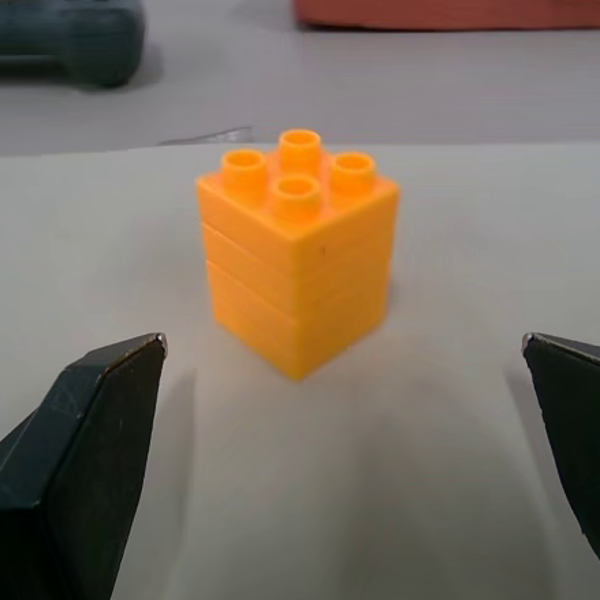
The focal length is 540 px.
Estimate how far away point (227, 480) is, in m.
0.101
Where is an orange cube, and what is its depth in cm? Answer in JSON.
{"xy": [297, 249], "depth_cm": 10.2}
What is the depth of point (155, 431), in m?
0.110
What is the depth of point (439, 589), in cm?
8.5
